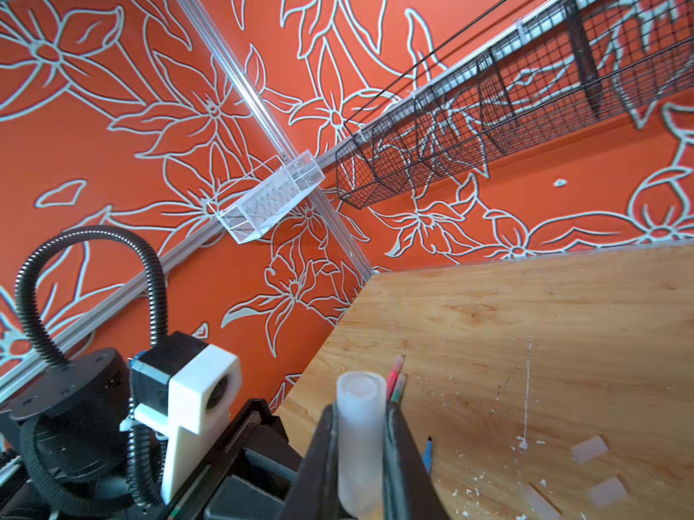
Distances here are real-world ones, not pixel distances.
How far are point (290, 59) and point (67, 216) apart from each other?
562 millimetres

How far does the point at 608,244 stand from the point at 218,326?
0.863 meters

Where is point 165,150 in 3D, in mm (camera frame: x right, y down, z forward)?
(-425, -244, 703)

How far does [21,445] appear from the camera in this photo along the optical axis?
7.76 inches

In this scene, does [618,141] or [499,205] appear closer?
[618,141]

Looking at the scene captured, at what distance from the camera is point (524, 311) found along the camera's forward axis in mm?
524

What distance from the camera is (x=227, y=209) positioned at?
69.8cm

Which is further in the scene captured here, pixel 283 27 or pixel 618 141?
pixel 283 27

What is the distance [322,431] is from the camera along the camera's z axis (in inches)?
3.20

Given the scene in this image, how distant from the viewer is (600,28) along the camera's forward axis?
1.218ft

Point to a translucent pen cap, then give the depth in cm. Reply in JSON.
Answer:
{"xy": [359, 432], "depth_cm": 8.4}

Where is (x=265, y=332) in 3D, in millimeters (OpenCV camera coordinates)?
(-220, 184, 812)

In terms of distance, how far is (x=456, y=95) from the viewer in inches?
20.72

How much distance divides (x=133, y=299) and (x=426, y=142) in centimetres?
69.5

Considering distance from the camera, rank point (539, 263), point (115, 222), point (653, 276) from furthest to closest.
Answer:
point (115, 222)
point (539, 263)
point (653, 276)

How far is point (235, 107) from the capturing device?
2.689ft

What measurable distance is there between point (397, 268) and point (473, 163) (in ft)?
1.425

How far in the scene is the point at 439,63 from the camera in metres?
0.512
